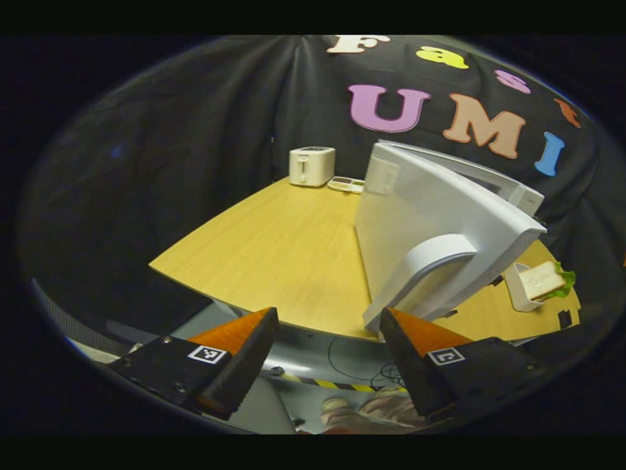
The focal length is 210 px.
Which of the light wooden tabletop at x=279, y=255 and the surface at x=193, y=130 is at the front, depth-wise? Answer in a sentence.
I'd say the light wooden tabletop at x=279, y=255.
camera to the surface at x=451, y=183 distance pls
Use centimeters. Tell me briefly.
About 14 centimetres from the camera.
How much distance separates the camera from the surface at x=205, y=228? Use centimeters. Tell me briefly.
About 44 centimetres.
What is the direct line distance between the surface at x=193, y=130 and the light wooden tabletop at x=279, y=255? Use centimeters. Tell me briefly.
Just about 55 centimetres.
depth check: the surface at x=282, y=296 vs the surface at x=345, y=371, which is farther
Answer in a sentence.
The surface at x=345, y=371 is farther.
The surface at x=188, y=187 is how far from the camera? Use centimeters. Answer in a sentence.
The depth is 60 centimetres.
